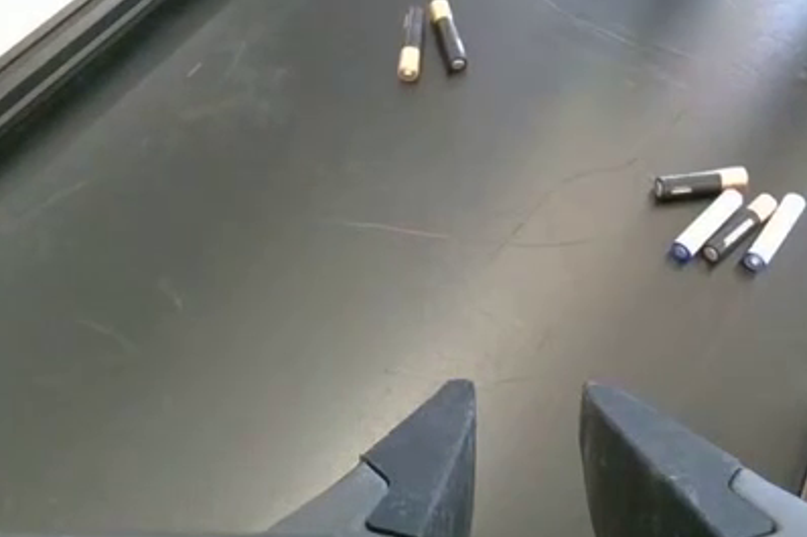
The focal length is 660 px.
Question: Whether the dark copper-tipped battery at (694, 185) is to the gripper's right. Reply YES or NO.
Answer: YES

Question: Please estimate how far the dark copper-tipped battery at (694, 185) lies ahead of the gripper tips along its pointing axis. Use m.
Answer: 0.211

